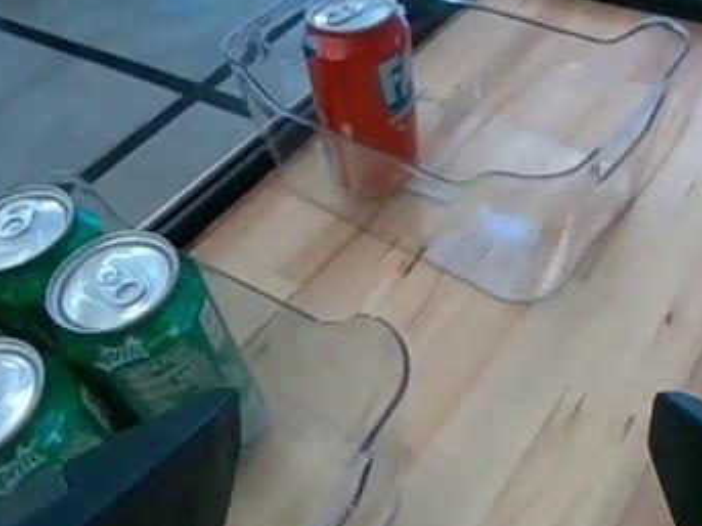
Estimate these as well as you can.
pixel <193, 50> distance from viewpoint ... 247 cm
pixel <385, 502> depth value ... 32 cm
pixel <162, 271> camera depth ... 28 cm
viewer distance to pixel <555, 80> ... 55 cm
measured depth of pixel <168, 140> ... 211 cm
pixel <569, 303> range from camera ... 39 cm
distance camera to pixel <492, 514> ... 31 cm
